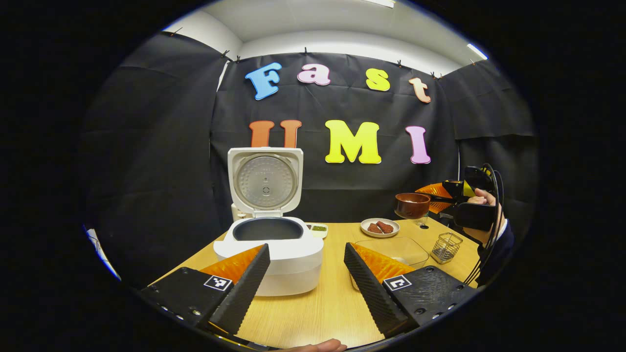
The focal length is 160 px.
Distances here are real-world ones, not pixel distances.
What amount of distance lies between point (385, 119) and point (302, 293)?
107.3 centimetres

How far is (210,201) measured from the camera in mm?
786

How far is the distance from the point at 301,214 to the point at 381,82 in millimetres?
1162

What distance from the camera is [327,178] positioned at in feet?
2.925

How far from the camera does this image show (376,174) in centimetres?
89.0

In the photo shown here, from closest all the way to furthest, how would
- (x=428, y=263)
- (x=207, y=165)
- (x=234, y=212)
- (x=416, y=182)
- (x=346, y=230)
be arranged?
1. (x=428, y=263)
2. (x=234, y=212)
3. (x=346, y=230)
4. (x=207, y=165)
5. (x=416, y=182)

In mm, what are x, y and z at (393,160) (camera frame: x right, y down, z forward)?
(502, -137, 880)

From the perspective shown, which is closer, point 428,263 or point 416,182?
point 428,263

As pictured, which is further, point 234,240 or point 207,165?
point 207,165

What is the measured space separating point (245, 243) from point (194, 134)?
816 mm

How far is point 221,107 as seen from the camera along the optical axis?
2.619 ft

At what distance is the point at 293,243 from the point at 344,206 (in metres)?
0.678

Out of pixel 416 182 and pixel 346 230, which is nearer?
pixel 346 230

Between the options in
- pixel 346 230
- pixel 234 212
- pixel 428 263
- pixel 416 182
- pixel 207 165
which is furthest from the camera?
pixel 416 182

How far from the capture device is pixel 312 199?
89.6cm

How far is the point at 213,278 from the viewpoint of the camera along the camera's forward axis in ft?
0.209

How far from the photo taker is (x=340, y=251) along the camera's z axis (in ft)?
1.669

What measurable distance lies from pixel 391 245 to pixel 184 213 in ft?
3.235

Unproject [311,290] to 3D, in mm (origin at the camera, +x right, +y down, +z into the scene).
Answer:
(-5, 315, 294)

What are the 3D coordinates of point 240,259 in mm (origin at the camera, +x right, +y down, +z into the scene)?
(-63, 79, 108)

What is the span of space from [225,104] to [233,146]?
356 millimetres

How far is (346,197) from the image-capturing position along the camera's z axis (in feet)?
2.948

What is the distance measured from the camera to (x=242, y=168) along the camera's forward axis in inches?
16.50
